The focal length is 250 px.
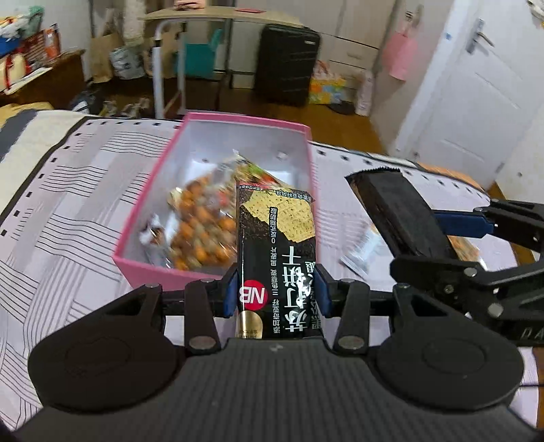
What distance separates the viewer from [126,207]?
362mm

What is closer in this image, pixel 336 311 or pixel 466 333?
pixel 466 333

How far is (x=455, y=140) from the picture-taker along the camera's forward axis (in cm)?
123.8

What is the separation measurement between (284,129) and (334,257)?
0.223m

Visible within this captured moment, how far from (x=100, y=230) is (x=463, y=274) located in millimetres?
426

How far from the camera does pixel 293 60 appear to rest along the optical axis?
1.338 m

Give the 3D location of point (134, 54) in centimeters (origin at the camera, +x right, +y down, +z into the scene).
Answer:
(-86.0, -94.6, 116.2)

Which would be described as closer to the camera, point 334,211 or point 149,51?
point 334,211

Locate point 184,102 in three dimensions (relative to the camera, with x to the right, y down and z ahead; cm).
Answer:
(-48.9, -58.2, 123.5)

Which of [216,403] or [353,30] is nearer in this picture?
[216,403]

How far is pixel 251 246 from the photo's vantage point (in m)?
0.143

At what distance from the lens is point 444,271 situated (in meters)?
0.098

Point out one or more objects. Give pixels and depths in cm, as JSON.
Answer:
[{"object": "pink box", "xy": [160, 272], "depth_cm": 21.0}, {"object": "black cracker pack", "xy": [276, 252], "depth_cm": 14.7}, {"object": "striped cover", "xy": [85, 190], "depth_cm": 36.8}, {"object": "white snack bar", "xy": [365, 250], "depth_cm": 37.9}, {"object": "black suitcase", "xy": [287, 65], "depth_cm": 135.9}]

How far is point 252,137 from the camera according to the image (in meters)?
0.428

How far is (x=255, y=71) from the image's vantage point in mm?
1423

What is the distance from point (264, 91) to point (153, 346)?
64.93 inches

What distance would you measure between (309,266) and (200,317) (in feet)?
0.292

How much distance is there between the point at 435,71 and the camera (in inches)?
38.27
